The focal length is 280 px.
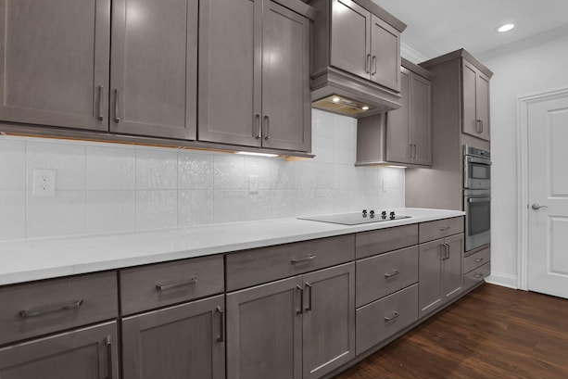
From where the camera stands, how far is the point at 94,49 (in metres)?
1.20

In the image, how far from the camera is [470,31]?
305cm

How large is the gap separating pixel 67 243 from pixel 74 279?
46 cm

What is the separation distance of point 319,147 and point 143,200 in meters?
1.49

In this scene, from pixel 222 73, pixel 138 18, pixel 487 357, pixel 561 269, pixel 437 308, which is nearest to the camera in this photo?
pixel 138 18

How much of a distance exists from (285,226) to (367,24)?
1634 millimetres

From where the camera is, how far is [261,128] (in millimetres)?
1724

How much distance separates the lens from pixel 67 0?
45.0 inches

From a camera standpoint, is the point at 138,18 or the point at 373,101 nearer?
the point at 138,18

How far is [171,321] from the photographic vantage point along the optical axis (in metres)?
1.10

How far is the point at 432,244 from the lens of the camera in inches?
97.3

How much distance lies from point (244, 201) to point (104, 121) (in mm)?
1001

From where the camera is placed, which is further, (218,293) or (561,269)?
(561,269)

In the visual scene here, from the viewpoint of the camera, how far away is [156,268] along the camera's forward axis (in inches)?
41.8

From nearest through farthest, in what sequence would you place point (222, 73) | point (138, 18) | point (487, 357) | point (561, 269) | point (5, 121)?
point (5, 121) < point (138, 18) < point (222, 73) < point (487, 357) < point (561, 269)

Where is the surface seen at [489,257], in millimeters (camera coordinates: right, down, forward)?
(2508, 824, 3487)

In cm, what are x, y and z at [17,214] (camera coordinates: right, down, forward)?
(-123, 11, 129)

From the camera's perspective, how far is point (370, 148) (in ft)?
8.93

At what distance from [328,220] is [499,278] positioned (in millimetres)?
2802

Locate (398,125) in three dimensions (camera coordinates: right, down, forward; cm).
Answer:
(112, -63, 278)

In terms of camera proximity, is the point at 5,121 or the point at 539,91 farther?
the point at 539,91

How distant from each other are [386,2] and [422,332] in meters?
2.84

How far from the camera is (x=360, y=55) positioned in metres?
2.09
